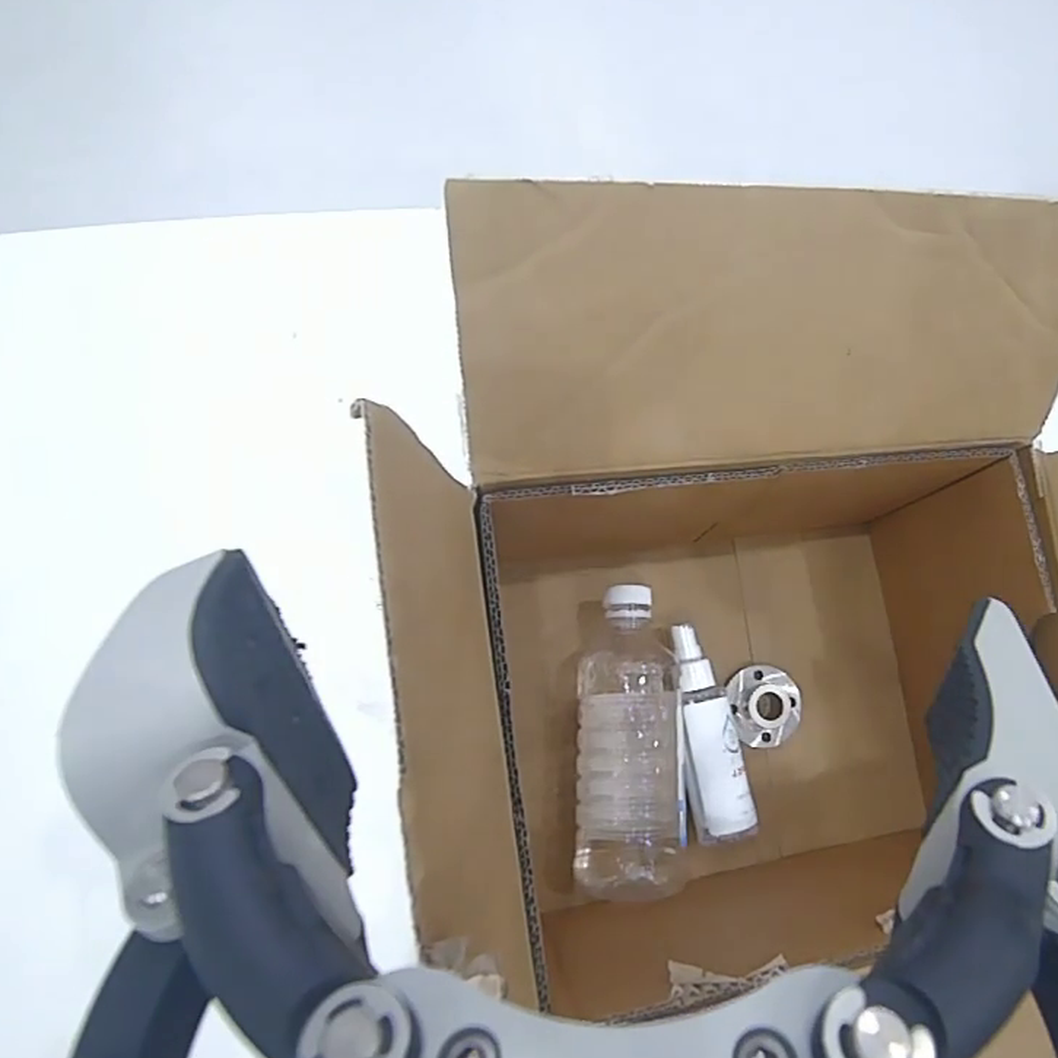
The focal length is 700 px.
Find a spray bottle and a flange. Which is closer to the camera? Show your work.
Spray bottle: pixel (717, 769), depth ≈ 43.5 cm
Flange: pixel (763, 701), depth ≈ 48.0 cm
Depths: 43.5 < 48.0
Closer: spray bottle
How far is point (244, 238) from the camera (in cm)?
45.9
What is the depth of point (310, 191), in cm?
110.8
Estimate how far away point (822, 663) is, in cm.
50.2
